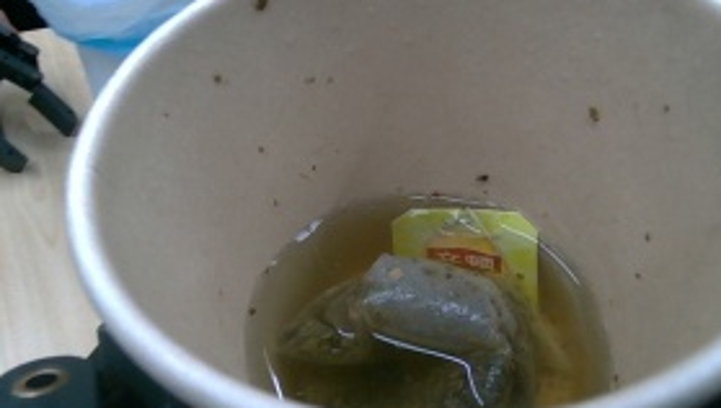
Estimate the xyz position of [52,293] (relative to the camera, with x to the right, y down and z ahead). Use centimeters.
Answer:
(-18.7, 5.4, 34.1)

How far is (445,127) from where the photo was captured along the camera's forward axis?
121 mm

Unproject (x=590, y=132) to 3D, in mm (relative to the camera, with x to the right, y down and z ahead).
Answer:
(40, -12, 96)

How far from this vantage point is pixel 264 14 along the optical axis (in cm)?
9.1

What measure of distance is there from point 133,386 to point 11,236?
364mm

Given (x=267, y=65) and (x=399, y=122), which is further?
(x=399, y=122)

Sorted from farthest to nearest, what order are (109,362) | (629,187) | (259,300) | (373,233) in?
(373,233) > (259,300) > (629,187) > (109,362)

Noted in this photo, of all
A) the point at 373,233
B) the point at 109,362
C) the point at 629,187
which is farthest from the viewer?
the point at 373,233

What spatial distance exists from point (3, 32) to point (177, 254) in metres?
0.45

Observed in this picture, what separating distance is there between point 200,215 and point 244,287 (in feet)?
0.08

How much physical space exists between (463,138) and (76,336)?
0.28m

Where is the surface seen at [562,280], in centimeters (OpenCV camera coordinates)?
(4.5, 1.7, 12.3)

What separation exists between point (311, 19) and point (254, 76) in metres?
0.01

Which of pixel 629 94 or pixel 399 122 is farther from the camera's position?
pixel 399 122

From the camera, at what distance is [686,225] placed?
8.1 cm

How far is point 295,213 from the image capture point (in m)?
0.12

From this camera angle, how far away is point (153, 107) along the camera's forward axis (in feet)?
0.26

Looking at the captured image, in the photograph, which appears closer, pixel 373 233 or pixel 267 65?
pixel 267 65

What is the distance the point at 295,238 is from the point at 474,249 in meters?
0.04

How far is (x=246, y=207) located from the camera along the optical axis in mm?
104

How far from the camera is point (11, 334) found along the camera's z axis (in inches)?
12.53

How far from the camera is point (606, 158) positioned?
0.312ft

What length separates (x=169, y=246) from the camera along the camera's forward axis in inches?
3.15
